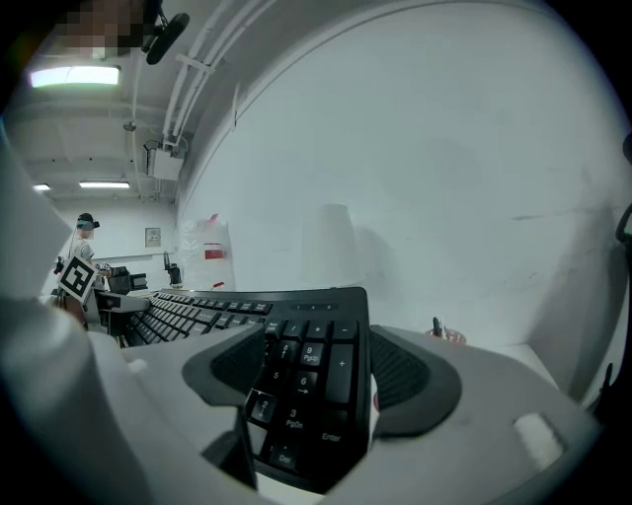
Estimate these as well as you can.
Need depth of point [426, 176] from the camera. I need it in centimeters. 30.1 cm
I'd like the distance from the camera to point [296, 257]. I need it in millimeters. 567 mm
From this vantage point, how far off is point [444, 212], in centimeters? 28.5 cm
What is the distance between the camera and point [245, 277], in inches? 32.4 in
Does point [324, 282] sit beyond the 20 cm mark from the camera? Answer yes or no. yes
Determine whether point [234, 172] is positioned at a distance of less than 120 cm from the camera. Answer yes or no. yes
